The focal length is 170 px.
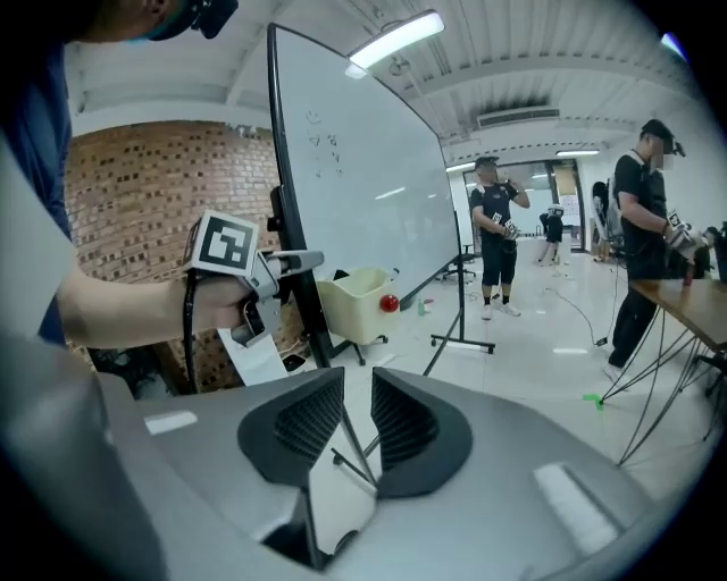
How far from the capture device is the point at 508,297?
1528 mm

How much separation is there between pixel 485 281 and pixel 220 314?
192.7 cm

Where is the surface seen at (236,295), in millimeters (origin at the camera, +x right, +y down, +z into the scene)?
(-143, 9, 169)

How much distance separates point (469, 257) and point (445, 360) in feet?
7.349

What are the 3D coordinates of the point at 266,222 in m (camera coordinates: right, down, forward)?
(-0.793, -0.538, 1.253)

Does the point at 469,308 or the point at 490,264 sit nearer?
the point at 490,264

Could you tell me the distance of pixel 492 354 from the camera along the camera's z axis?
106.5 centimetres

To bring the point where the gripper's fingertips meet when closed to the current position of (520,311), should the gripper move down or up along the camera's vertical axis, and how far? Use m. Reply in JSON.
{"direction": "down", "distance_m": 0.188}

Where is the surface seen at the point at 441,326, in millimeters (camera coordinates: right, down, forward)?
(789, 384, 1601)

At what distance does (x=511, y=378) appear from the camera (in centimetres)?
81.8

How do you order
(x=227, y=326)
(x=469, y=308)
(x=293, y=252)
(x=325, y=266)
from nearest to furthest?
(x=227, y=326), (x=293, y=252), (x=325, y=266), (x=469, y=308)

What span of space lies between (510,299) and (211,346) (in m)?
2.916

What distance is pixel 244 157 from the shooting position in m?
1.029

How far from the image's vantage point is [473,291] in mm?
2148

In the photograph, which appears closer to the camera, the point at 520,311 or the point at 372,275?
the point at 372,275

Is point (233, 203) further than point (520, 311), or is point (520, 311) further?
point (520, 311)

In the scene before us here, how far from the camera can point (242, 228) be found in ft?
0.521

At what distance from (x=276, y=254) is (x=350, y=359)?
137.3 centimetres

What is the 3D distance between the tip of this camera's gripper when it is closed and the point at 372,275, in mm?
234

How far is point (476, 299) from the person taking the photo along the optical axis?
1912 mm

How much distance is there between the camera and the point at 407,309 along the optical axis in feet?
7.049

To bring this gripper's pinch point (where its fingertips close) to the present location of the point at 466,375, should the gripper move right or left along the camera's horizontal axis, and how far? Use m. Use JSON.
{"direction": "right", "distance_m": 0.711}

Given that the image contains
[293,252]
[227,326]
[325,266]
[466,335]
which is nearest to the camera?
[227,326]

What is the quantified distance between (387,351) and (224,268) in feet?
4.717

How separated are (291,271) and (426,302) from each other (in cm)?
220.8

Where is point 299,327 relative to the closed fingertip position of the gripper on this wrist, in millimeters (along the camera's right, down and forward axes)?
(-577, 312, 1397)

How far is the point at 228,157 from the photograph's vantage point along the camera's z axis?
92.9 cm
